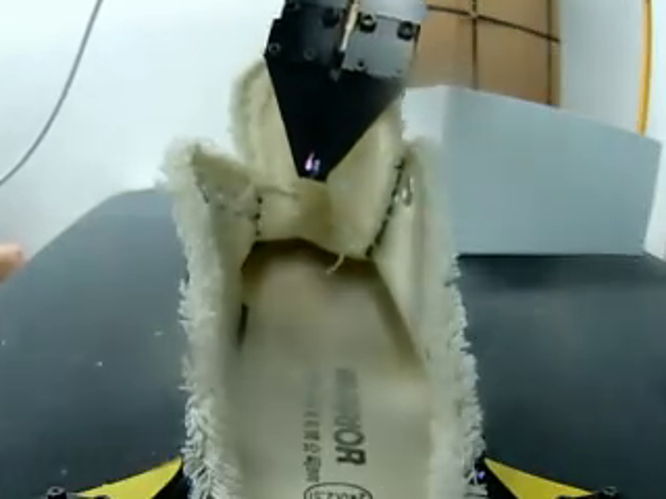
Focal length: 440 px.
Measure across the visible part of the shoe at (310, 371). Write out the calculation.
Real size ~ 7.0 cm
Edge pixels: (186, 379), (473, 361)
Apparent size = sqrt((473 - 186)**2 + (379 - 361)**2) = 288 px
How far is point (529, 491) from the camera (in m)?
0.086
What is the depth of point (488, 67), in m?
1.309
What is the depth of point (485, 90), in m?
1.342
